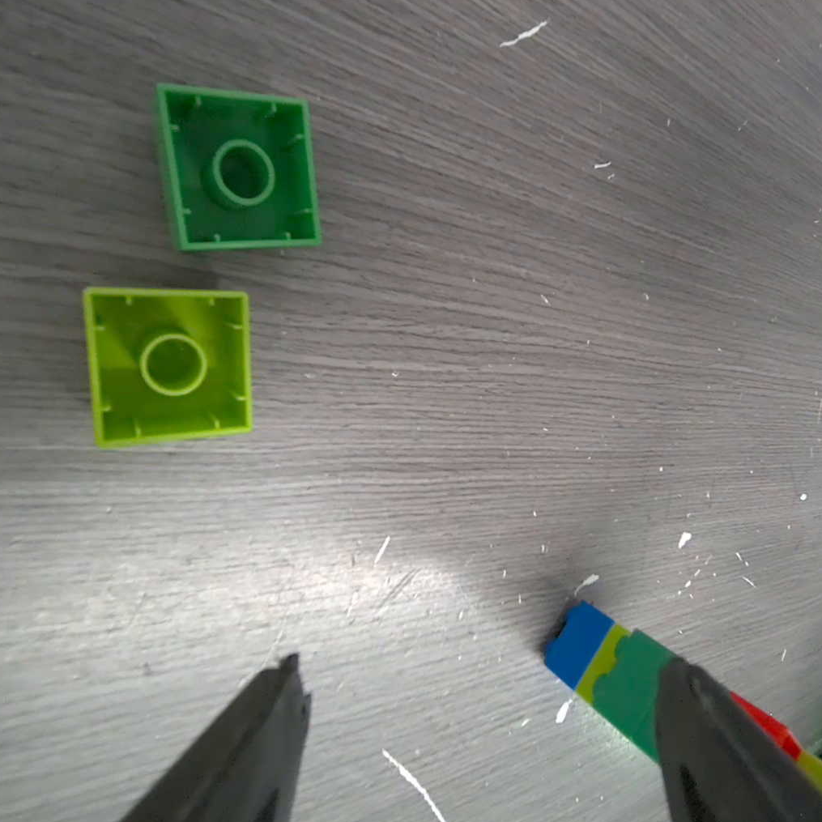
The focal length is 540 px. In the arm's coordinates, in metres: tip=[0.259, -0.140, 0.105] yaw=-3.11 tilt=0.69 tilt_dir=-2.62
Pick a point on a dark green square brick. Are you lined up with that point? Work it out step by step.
Dark green square brick: pixel (237, 169)
Where the gripper would land, going straight down: (299, 527)
Error right in the image ≈ -0.016 m
Error up in the image ≈ 0.094 m
Image right, in the arm's axes = (cos(yaw), sin(yaw)) = (cos(-3.11), sin(-3.11)) = (-1.000, -0.032)
Image up, in the arm's axes = (-sin(yaw), cos(yaw)) = (0.032, -1.000)
Move = error right · image right + error up · image up = -0.016 · (-1.000, -0.032) + 0.094 · (0.032, -1.000) = (0.019, -0.093) m
Target = tip + move = (0.259, -0.140) + (0.019, -0.093) = (0.278, -0.233) m
Distance to move = √(0.019² + (-0.093)²) = 0.095 m
Lined up (within 0.02 m)? 0.095 ≥ 0.02, so no
